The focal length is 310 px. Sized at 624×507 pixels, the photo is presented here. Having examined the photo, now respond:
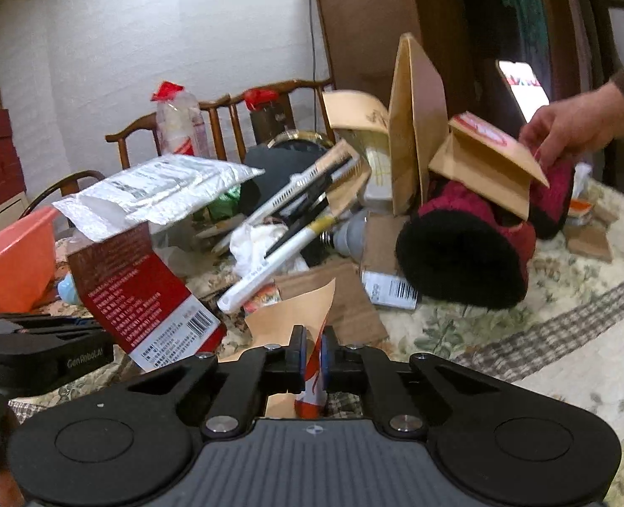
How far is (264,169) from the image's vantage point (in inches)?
14.05

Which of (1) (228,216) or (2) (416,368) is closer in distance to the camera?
(2) (416,368)

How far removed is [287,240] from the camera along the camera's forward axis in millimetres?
241

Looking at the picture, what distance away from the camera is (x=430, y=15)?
608 mm

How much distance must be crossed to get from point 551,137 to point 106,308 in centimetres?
35.7

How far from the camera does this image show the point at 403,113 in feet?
0.584

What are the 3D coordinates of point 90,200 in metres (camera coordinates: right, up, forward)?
(-0.211, 0.051, 0.243)

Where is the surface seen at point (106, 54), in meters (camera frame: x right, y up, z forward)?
(-0.961, 0.931, 1.005)

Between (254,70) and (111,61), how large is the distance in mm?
705

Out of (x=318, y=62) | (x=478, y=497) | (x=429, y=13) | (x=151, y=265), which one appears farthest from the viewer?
(x=318, y=62)

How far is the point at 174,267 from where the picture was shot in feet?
0.838

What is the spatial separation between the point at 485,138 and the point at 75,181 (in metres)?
1.643

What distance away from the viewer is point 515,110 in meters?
0.359

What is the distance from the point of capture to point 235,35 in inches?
45.45

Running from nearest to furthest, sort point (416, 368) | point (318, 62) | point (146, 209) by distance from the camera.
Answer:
1. point (416, 368)
2. point (146, 209)
3. point (318, 62)

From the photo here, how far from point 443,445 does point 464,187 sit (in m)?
0.179

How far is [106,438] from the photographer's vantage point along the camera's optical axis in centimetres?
4.2

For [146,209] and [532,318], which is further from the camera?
[146,209]

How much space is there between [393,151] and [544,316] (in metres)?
0.150

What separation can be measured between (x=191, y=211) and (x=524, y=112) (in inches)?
17.93

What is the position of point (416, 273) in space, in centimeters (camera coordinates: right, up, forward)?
(6.3, -1.2, 18.3)

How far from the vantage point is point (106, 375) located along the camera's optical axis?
0.615ft

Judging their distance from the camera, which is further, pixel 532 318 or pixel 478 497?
pixel 532 318
